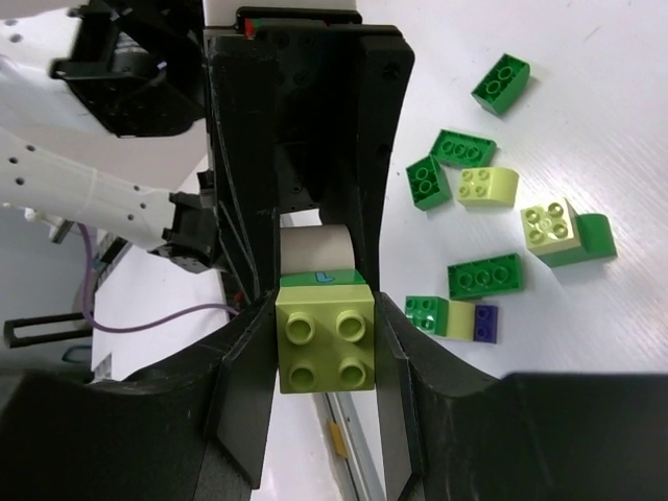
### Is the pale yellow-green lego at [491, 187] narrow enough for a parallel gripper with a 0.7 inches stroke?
no

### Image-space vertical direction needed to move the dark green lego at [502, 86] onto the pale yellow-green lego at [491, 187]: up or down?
down

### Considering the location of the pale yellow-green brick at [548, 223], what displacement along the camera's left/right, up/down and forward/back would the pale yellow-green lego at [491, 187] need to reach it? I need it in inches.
right 0.5 inches, then down 1.5 inches, then back 3.1 inches

